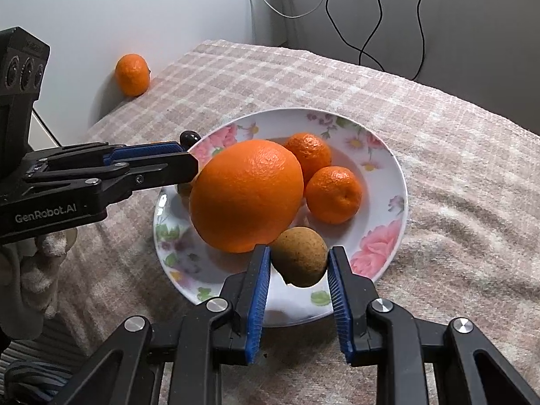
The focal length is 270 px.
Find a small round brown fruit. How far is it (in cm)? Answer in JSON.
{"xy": [299, 263], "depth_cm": 11.0}
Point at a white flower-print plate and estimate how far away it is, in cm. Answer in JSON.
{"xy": [383, 259], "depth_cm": 14.1}
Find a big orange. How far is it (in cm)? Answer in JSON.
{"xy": [245, 195], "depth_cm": 14.2}
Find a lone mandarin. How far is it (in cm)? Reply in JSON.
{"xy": [132, 74], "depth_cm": 34.8}
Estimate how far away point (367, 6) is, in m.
0.470
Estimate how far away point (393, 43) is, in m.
0.511
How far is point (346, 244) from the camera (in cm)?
16.9
